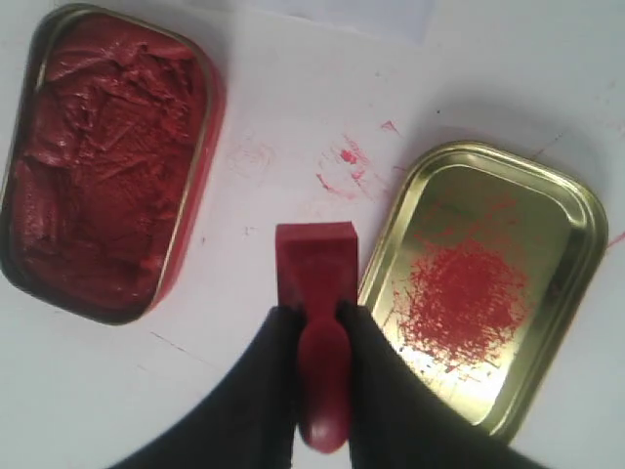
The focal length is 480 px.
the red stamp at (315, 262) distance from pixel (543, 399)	159 millimetres
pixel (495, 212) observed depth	207 millimetres
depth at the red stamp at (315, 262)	119 millimetres
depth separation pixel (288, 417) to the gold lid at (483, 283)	119 millimetres
